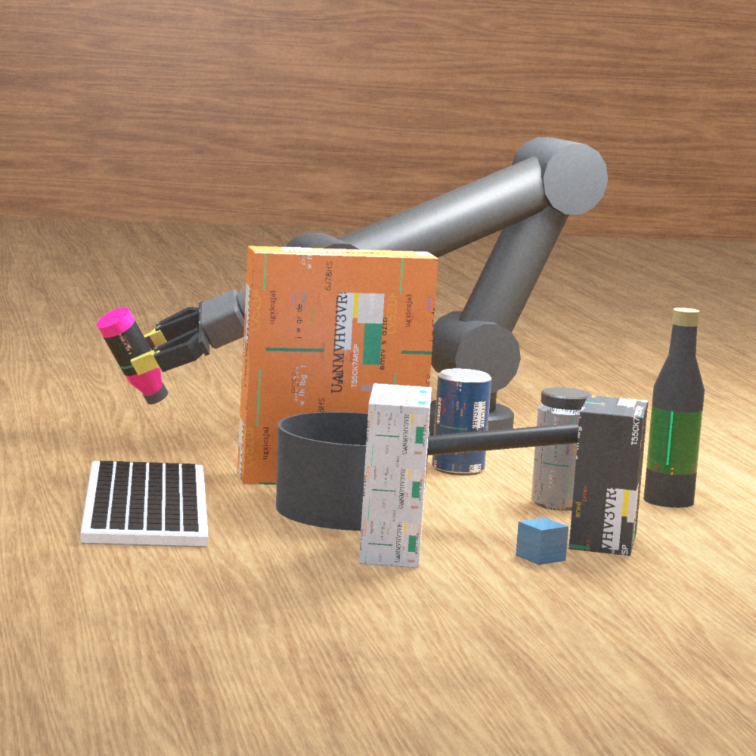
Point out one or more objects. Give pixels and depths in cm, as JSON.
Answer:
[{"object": "cube", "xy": [542, 540], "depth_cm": 199.8}]

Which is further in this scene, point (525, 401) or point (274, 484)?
point (525, 401)

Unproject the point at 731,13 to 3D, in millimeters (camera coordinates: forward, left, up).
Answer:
(4954, -908, 935)

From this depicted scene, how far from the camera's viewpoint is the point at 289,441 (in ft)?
6.904

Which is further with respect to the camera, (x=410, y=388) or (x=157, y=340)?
(x=157, y=340)

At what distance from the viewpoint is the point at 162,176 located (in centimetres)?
471.5

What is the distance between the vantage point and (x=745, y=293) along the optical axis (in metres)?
4.111

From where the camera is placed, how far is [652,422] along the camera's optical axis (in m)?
2.275

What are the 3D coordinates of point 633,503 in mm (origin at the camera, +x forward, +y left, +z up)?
(2044, -270, -133)

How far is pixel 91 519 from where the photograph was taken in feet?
6.612

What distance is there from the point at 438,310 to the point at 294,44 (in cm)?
132.9

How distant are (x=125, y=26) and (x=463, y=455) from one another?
255.6cm

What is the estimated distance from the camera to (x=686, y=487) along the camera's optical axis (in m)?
2.270

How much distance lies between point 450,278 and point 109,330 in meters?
1.767

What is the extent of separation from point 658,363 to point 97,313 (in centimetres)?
97.2

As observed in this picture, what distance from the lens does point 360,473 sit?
2.074 meters

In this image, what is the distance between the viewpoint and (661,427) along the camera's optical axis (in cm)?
226.0
